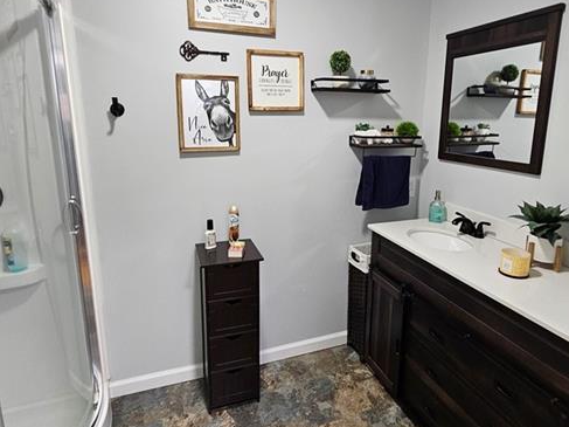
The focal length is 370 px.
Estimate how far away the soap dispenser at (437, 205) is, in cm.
236.5
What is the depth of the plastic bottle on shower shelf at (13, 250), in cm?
174.9
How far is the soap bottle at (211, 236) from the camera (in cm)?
207.4
